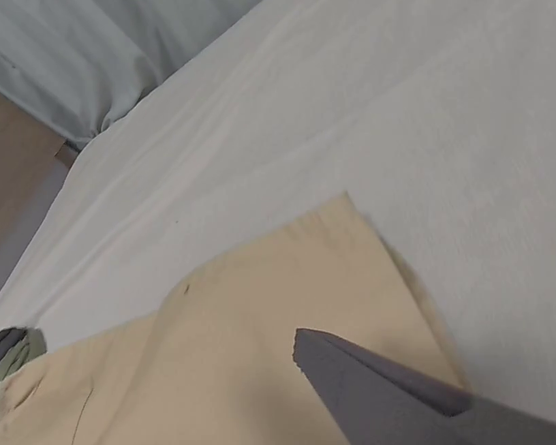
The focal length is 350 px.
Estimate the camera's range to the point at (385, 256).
21.9 cm

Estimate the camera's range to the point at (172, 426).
19.7 cm

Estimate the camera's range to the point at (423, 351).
18.2 cm

